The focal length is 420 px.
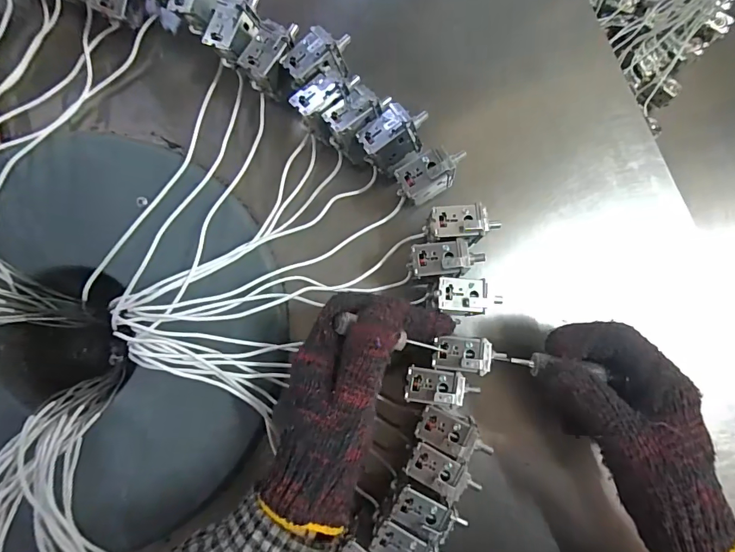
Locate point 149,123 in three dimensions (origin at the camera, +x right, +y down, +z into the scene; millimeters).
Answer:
(-176, -126, 359)

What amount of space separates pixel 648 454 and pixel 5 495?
0.395 meters

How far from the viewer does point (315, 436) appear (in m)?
0.249

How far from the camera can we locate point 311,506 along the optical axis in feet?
0.828

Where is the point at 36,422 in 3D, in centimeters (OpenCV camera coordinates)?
(-21.0, 9.3, 30.0)

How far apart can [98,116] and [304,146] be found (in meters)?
0.173

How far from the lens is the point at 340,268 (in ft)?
1.113

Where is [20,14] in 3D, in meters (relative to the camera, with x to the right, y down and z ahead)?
(-0.282, -0.216, 0.367)

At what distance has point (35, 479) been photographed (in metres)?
0.294

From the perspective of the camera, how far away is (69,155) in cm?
34.9

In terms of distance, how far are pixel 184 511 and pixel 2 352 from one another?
181 millimetres

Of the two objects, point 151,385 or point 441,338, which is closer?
point 441,338

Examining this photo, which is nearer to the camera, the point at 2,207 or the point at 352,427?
the point at 352,427

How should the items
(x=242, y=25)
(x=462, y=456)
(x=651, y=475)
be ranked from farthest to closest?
(x=242, y=25) → (x=462, y=456) → (x=651, y=475)

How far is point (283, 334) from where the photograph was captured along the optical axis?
0.340m

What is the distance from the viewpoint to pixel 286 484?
10.14 inches

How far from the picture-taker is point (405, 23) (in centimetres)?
68.8

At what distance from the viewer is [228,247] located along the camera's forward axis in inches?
13.03

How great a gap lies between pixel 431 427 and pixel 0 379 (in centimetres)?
32.6

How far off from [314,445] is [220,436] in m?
0.114

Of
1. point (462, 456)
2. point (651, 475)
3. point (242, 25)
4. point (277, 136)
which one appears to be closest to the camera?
point (651, 475)

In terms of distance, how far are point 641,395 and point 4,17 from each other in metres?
0.551

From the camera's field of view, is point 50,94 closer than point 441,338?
No
